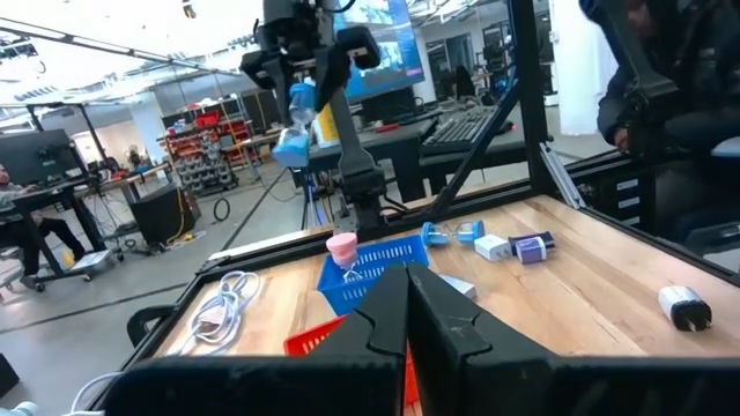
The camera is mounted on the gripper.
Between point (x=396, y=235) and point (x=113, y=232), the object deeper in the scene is point (x=113, y=232).
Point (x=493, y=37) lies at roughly 4.4m from the camera.
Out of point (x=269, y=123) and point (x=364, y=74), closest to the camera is point (x=364, y=74).
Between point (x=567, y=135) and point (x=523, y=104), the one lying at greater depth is point (x=567, y=135).
